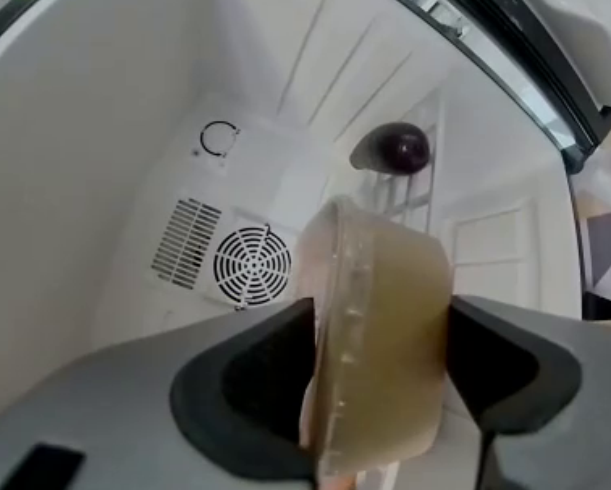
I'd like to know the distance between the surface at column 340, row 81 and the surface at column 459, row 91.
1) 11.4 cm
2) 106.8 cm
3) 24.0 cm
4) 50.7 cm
1)
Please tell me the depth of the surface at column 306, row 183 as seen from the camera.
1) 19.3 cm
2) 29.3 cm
2)
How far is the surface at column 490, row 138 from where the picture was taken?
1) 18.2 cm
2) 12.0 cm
1)
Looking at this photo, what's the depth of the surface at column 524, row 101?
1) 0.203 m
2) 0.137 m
2)
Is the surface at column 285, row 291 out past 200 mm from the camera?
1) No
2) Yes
2)
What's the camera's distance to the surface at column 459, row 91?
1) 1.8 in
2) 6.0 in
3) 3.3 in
2)
